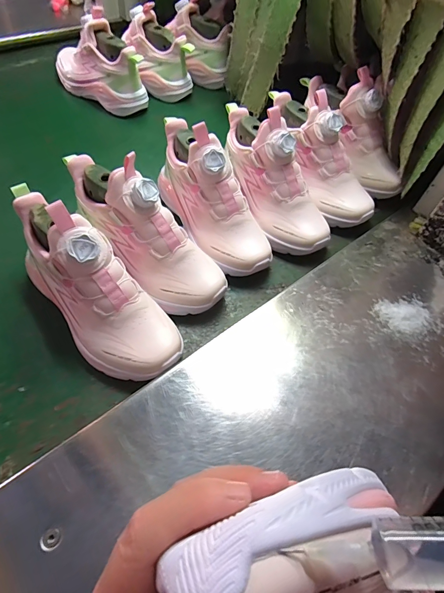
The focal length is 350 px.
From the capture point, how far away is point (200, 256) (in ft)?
1.355

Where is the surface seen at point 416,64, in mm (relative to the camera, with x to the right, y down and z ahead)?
(244, -291, 434)

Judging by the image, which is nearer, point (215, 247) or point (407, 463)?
point (407, 463)

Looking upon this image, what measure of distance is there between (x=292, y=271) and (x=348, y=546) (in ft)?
1.288

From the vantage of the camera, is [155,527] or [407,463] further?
[407,463]

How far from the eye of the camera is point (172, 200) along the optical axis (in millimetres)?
494

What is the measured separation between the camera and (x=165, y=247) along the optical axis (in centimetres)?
39.2

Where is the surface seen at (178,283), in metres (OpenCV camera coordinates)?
(-0.049, -0.015, 0.398)

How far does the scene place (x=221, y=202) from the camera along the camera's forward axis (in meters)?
0.433

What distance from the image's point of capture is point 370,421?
1.086ft

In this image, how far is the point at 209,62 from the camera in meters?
0.698

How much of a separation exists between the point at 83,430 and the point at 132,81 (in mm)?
588

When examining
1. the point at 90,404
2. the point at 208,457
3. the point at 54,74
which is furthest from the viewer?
the point at 54,74

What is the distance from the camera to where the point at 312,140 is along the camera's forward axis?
49.5cm

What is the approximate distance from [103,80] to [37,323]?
1.556 feet

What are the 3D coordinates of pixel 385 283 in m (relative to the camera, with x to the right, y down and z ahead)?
(0.205, -0.016, 0.435)

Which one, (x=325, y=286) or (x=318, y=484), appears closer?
(x=318, y=484)

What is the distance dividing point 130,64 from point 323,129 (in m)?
0.356

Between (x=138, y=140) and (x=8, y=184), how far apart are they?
22.3cm

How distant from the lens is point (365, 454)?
1.026 ft

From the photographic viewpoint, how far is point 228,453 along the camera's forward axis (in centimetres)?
30.5

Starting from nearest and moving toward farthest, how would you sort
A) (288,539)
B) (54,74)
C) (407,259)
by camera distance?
(288,539) < (407,259) < (54,74)

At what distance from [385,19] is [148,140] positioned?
0.387m
